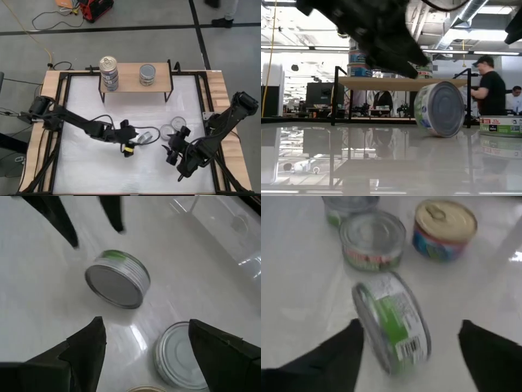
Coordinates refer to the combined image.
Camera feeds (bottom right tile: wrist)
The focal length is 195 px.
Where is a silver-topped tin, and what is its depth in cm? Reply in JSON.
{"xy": [373, 240], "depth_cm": 23.8}
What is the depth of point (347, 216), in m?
0.27
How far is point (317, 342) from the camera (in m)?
0.20
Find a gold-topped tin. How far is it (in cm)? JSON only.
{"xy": [445, 228], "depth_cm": 25.1}
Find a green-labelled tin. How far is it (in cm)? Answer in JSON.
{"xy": [392, 330], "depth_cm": 12.7}
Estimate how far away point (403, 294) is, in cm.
13.7
